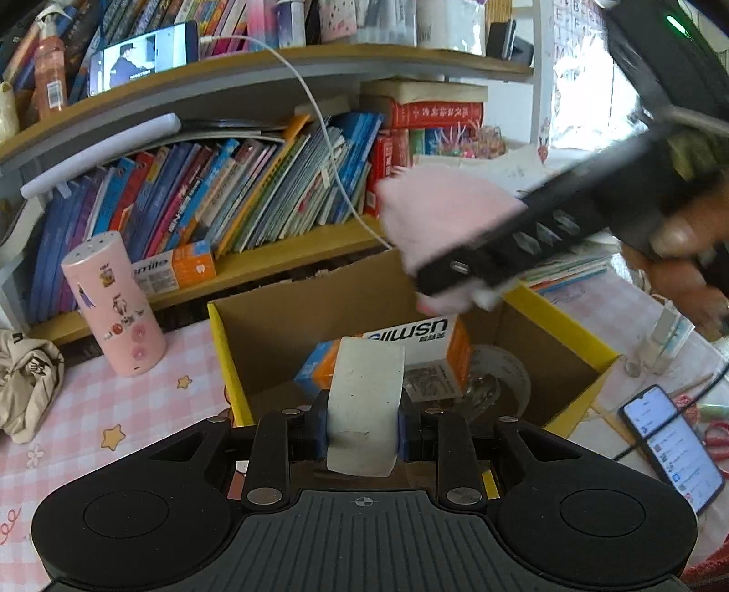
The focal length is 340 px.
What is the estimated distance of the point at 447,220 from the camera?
16.6 centimetres

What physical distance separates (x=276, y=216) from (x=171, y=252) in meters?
0.167

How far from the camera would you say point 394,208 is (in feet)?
0.637

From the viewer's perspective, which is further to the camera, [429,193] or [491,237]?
[429,193]

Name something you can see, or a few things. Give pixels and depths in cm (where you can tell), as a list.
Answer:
- box [274, 328]: 29.7 cm
- phone [670, 446]
- tape roll [365, 405]: 12.0 cm

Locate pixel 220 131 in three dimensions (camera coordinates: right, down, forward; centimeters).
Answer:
(-19.9, -25.0, 38.6)

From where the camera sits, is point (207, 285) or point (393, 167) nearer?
point (207, 285)

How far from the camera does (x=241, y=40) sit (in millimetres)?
323

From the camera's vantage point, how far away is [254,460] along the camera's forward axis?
0.072 meters

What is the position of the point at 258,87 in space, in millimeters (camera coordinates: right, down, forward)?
(-179, -375, 453)

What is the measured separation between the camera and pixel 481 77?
514mm

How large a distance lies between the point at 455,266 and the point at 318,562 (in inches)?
4.93

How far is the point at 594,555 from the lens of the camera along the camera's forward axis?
3.6 centimetres

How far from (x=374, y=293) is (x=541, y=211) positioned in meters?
0.241

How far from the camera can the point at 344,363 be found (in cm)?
13.1

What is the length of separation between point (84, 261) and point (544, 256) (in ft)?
1.242

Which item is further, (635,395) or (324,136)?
(324,136)

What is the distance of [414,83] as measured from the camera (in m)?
0.457
